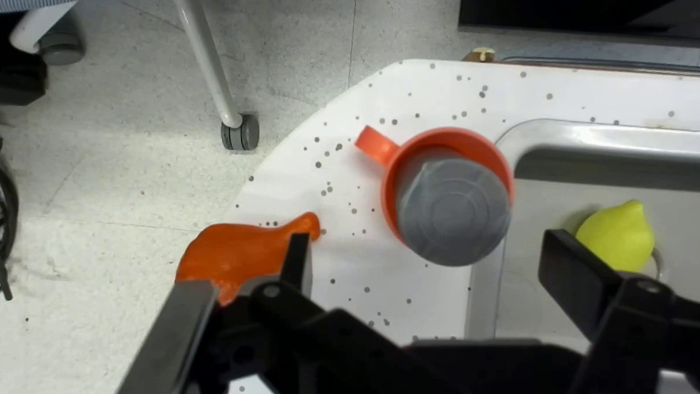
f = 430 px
depth diff the point at [9, 216] - the red cup seen at [375, 143] (inches): 24.0
depth of the point at [487, 228] (inches): 5.9
depth of the point at [107, 173] (inches): 31.8
the point at [98, 102] depth from viewpoint (inches): 31.4
